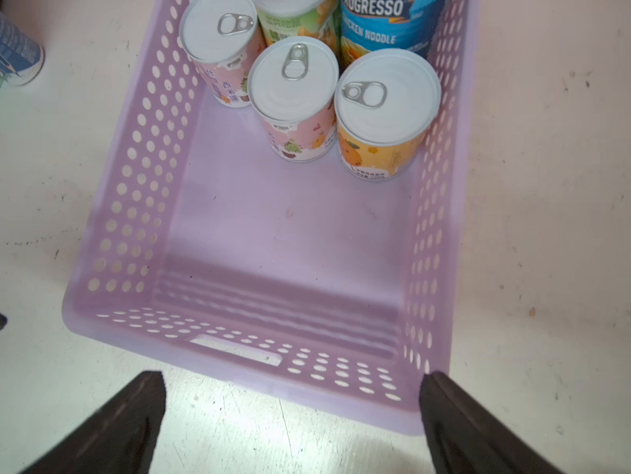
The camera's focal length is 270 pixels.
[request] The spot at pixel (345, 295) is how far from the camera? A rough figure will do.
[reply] 24 centimetres
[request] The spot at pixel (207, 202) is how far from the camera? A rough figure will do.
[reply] 27 centimetres
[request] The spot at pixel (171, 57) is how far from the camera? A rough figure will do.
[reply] 24 centimetres
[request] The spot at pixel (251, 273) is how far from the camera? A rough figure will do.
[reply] 25 centimetres
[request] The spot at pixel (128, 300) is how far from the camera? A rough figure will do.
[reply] 23 centimetres
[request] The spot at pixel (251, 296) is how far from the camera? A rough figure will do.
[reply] 25 centimetres
